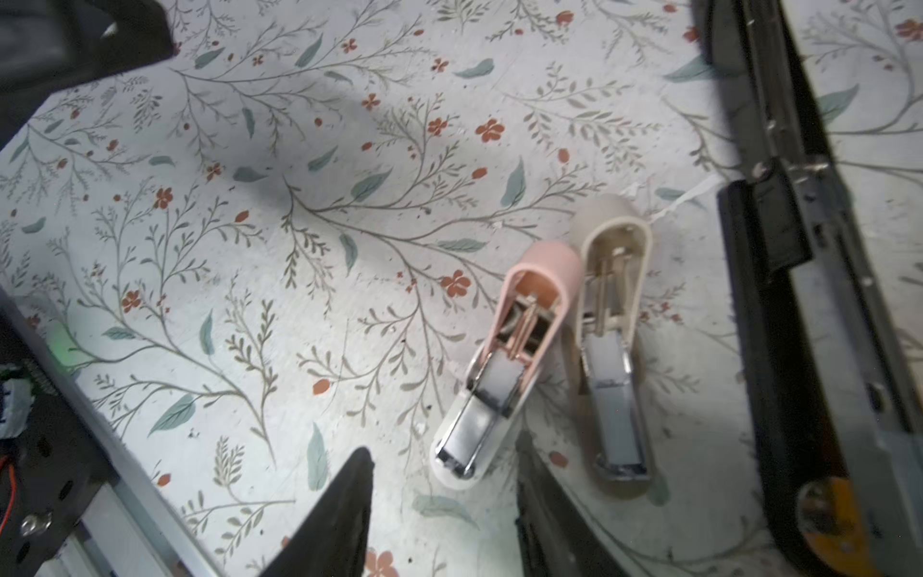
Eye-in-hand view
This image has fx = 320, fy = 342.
Prompt: Determine whether the pink stapler seen at (499, 380) or the cream stapler seen at (612, 350) is closer to the gripper's fingertip. Reply in plain English.
Response: The pink stapler sits closer.

